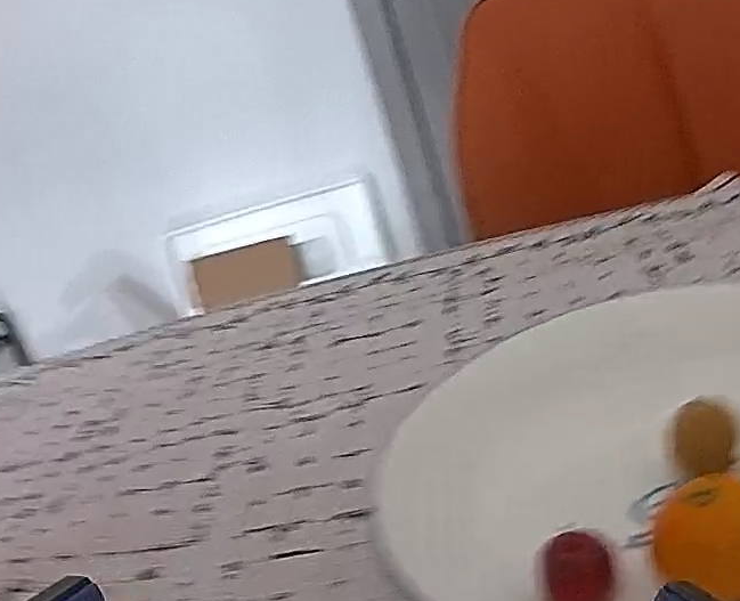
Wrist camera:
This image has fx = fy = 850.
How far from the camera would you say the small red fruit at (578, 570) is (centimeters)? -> 22.8 cm or so.
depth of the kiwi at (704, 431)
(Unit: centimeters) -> Looks like 26.9 cm.
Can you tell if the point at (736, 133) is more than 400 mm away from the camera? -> yep
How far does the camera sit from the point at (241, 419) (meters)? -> Looks like 0.423 m.
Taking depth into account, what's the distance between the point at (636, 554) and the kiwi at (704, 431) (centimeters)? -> Approximately 5.0 cm.
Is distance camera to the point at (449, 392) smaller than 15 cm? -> nope
